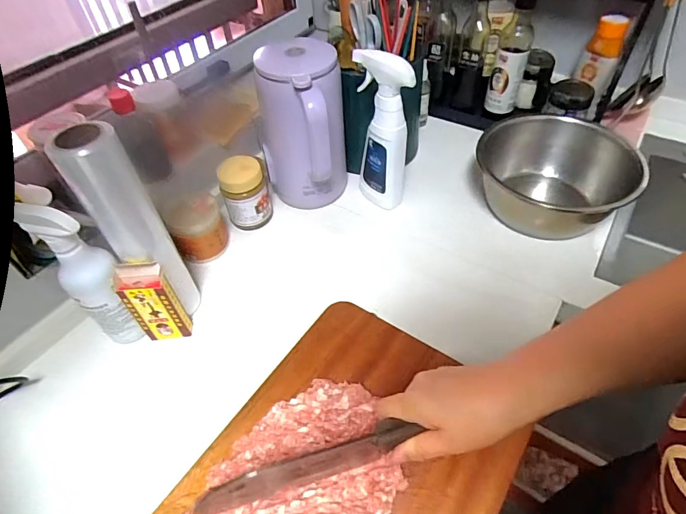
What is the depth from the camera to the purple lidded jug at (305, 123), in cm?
70.2
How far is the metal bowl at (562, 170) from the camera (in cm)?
71.7
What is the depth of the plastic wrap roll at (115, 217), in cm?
53.3
